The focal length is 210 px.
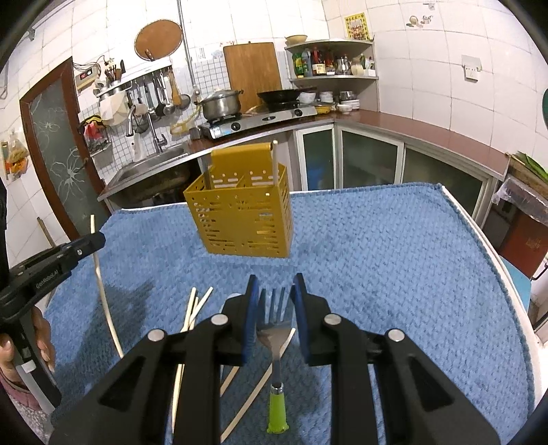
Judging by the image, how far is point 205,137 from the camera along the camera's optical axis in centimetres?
130.7

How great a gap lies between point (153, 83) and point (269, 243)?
4.914ft

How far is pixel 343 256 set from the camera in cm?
32.2

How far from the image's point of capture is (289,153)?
1.320 metres

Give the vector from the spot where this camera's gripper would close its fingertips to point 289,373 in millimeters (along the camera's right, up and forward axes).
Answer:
(16, -130, 65)

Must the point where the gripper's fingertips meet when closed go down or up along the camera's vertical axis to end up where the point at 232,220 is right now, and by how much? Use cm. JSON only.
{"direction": "up", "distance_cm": 4.3}

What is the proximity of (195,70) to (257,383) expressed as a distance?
5.706 feet

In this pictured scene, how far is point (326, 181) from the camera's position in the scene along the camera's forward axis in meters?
1.507

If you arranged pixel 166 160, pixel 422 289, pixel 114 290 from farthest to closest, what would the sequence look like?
pixel 166 160, pixel 114 290, pixel 422 289

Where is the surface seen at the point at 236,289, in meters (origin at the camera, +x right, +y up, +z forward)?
(-0.057, -0.096, 0.302)

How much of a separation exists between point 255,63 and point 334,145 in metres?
0.923

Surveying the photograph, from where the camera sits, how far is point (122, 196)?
3.174ft

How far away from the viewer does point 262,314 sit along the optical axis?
0.116 metres

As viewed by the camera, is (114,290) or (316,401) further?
(114,290)

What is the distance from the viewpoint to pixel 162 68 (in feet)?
3.295

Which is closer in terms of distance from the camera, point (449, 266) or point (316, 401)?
point (316, 401)

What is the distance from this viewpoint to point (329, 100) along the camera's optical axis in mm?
1554

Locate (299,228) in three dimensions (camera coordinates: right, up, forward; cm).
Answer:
(4.6, -0.7, 39.6)

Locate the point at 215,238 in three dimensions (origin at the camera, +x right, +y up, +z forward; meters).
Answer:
(-0.100, -0.023, 0.348)

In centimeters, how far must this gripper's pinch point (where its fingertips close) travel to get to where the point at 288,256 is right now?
21.3

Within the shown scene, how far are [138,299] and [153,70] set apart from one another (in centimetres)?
147.5

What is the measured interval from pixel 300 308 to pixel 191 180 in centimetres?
124.2

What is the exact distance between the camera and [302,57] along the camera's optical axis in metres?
1.347

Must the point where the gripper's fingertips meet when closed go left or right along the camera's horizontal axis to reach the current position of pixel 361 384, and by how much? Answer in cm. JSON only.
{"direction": "right", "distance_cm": 2.4}

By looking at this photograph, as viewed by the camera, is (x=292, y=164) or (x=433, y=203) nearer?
(x=433, y=203)

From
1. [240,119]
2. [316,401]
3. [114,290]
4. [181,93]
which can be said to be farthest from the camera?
[181,93]

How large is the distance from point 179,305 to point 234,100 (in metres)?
1.205
